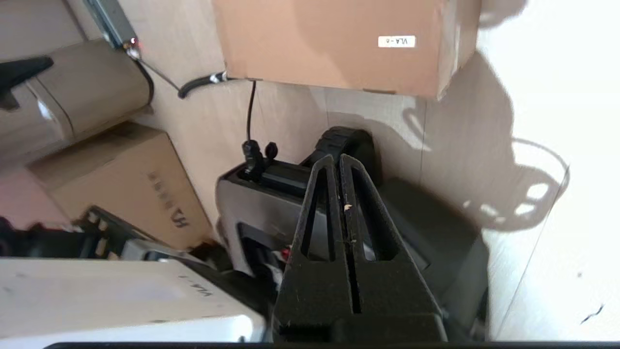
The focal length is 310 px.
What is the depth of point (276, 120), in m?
0.760
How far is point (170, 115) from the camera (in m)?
1.115
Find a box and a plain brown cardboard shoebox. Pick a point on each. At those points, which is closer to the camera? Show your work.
Box: at (386, 46), depth: about 33.1 cm
Plain brown cardboard shoebox: at (117, 172), depth: about 108.3 cm
Compare the depths: 33.1 < 108.3
Closer to the camera: box
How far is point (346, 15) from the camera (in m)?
0.344
